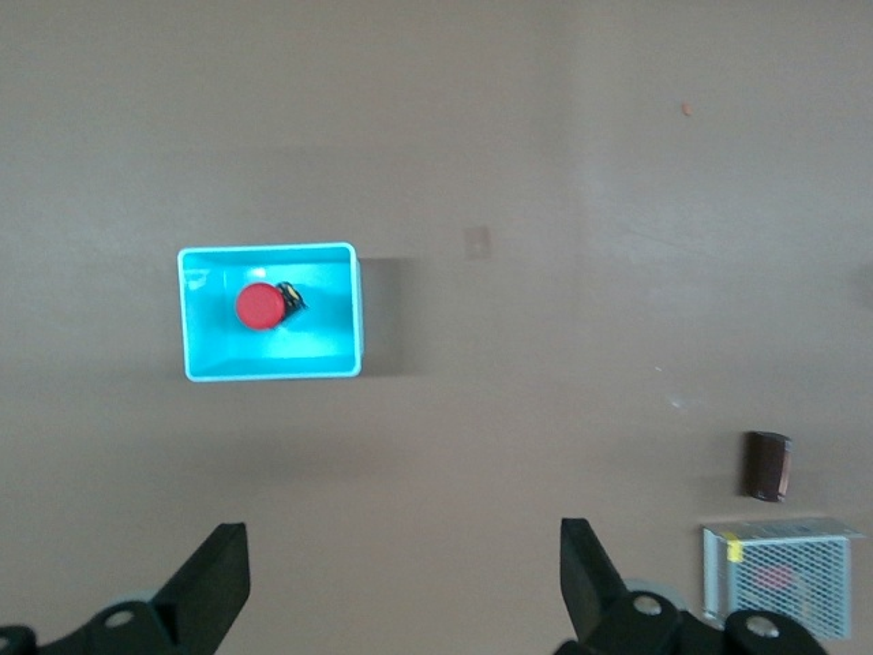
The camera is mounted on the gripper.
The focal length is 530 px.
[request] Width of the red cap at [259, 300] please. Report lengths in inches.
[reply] 1.5
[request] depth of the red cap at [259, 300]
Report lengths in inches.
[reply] 16.6
